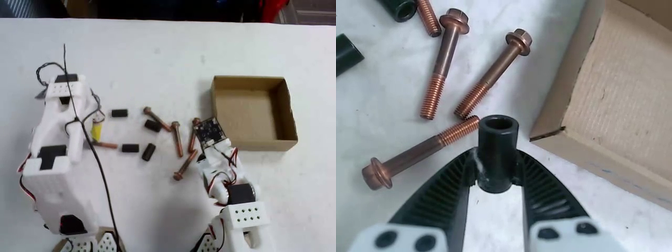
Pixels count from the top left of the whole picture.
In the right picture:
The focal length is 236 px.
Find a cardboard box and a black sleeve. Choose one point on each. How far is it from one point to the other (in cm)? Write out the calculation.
Cardboard box: pixel (619, 79), depth ≈ 21.7 cm
Black sleeve: pixel (497, 149), depth ≈ 11.7 cm
Offset in the image plane ≈ 12.0 cm
Depth offset = 21.7 - 11.7 = 10.0 cm
Straight-line distance = sqrt(offset in the image plane^2 + depth offset^2) = sqrt(12.0^2 + 10.0^2) = 15.6 cm
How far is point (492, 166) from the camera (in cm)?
12.2
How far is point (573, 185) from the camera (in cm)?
20.2
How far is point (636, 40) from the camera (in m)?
0.226
